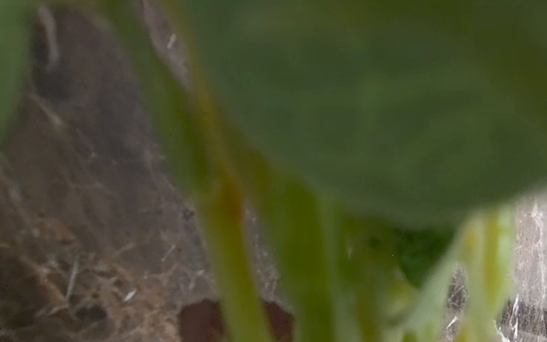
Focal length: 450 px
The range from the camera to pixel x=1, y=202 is 9.2 centimeters.
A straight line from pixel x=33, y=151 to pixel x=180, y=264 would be 4.0 centimeters long.
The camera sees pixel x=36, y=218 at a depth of 9.6 centimeters.
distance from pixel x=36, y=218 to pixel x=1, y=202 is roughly 0.6 centimeters
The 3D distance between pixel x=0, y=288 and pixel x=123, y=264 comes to 2.2 centimeters.
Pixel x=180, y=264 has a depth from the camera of 11.8 centimeters.
